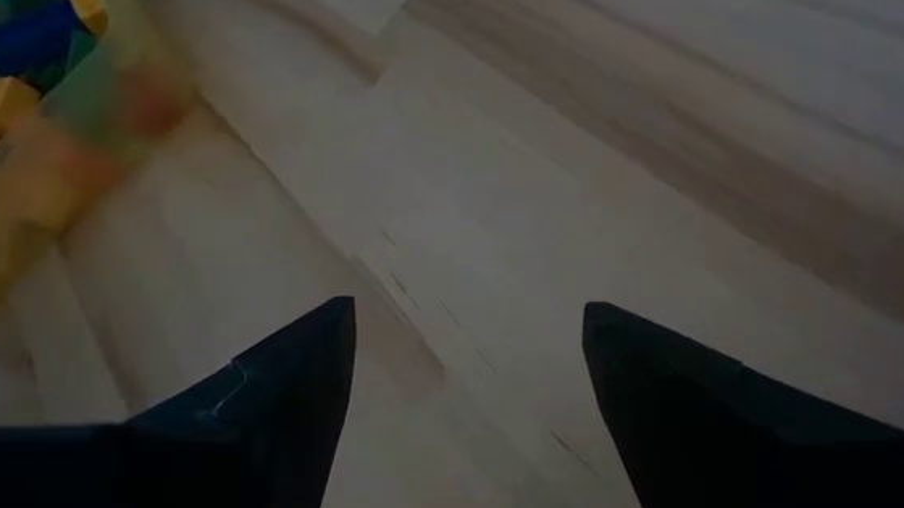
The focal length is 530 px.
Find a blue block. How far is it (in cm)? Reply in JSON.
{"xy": [25, 42], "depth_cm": 33.6}
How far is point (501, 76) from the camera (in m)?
0.246
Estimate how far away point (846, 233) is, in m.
0.170
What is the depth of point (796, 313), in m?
0.168
